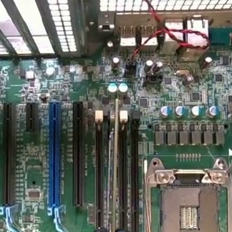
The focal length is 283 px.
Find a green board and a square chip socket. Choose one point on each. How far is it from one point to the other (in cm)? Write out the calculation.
Green board: at (37, 182), depth ≈ 25.1 cm
Square chip socket: at (184, 210), depth ≈ 24.3 cm
Difference in the image plane ≈ 13.0 cm
Depth difference = 25.1 - 24.3 = 0.8 cm
Total distance = √(difference in the image plane² + depth difference²) = √(13.0² + 0.8²) = 13.0 cm
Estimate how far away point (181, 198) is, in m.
0.243
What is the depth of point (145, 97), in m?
0.250
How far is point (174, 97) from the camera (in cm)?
25.0
